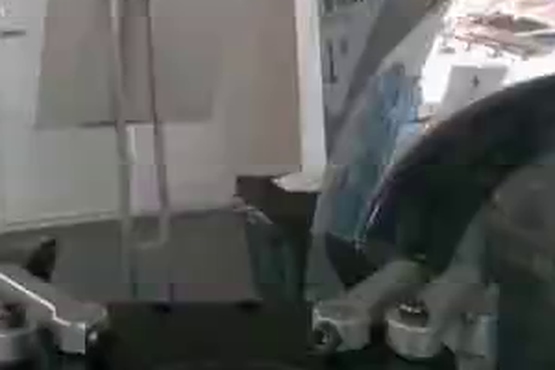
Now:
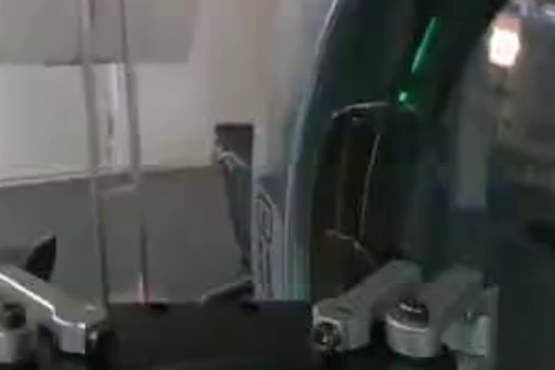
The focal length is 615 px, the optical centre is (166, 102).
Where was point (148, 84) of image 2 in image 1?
[166, 128]
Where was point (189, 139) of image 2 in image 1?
[205, 182]
